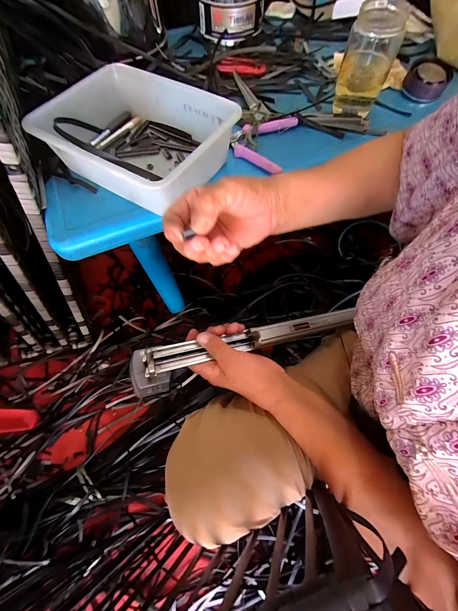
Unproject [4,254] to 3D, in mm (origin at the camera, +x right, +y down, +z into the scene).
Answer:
(-389, -88, 443)

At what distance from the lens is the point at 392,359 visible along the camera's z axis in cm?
19.5

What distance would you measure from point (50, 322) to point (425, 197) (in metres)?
0.79

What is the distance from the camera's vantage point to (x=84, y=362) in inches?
31.02

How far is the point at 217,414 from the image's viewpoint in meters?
0.32

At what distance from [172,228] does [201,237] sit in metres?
0.03

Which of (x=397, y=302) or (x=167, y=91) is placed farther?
(x=167, y=91)

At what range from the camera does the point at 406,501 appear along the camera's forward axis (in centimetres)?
23.0

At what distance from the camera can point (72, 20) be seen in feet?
1.58

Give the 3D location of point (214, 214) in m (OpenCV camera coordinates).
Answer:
(-0.013, -0.081, 0.228)

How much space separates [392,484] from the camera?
9.43 inches

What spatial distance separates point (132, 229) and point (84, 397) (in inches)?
23.58

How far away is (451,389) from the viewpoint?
156mm

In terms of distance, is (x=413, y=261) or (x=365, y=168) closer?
(x=413, y=261)

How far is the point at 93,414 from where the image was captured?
28.94 inches

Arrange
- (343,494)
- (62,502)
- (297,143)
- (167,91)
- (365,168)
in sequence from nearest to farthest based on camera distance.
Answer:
1. (343,494)
2. (365,168)
3. (167,91)
4. (297,143)
5. (62,502)

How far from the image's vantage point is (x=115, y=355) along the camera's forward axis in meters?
0.80

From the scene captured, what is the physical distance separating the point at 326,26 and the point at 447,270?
83.6cm

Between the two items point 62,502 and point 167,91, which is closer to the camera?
point 167,91

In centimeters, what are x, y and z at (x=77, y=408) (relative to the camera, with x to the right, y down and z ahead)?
(-44.3, 30.1, 74.6)

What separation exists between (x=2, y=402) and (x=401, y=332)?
97.5cm

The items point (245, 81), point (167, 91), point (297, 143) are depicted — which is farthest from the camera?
point (245, 81)

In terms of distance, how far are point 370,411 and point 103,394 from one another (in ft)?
2.36
